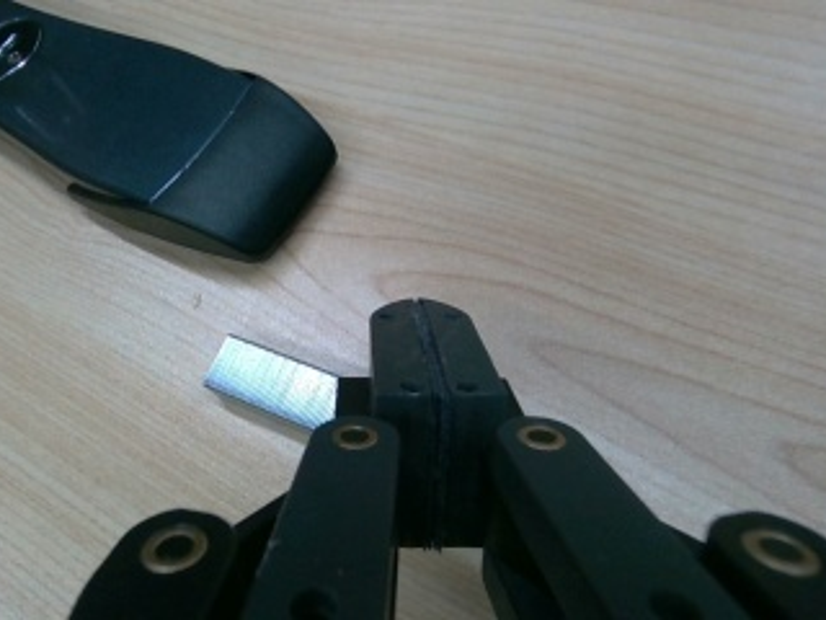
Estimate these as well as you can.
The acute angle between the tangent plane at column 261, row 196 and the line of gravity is 60°.
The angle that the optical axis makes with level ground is 65°.
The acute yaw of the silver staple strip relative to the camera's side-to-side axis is 21°.
